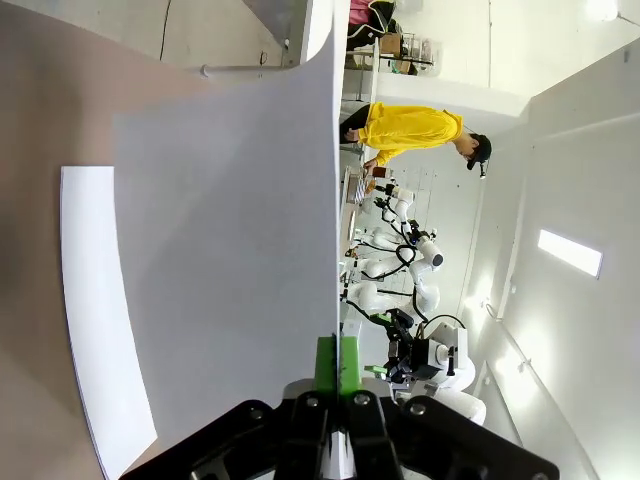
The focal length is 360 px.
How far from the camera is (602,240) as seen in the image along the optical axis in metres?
1.64

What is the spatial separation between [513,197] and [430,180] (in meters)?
1.60

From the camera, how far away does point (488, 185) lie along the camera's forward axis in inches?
165.08

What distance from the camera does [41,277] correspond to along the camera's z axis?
18.7cm

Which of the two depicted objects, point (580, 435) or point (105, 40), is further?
point (580, 435)

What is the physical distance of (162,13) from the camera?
1.34 meters

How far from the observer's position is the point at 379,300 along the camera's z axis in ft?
8.28

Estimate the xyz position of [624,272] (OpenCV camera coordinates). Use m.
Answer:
(1.537, 0.082, 1.398)

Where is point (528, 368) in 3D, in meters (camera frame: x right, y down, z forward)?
(1.603, 0.882, 2.439)

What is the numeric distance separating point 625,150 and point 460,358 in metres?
1.72

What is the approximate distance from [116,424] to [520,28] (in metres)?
4.93

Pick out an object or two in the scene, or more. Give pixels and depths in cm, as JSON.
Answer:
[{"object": "flat sheet", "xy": [91, 301], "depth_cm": 24.0}]

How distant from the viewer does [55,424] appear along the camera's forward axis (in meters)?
0.20

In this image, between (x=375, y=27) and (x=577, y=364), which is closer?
(x=577, y=364)

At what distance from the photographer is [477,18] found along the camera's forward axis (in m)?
3.50

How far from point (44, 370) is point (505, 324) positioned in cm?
357.3

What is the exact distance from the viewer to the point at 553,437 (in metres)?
1.80

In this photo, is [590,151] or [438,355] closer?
[438,355]
